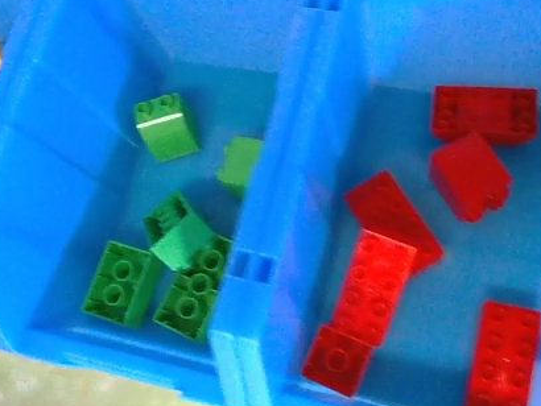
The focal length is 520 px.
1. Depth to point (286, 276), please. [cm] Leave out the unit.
23.4
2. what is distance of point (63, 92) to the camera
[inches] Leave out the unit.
12.1
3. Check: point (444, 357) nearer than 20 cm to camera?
nope
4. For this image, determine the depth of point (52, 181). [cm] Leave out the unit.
30.7
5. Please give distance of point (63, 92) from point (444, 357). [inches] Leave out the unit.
10.4
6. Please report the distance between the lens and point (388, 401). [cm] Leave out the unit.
28.6
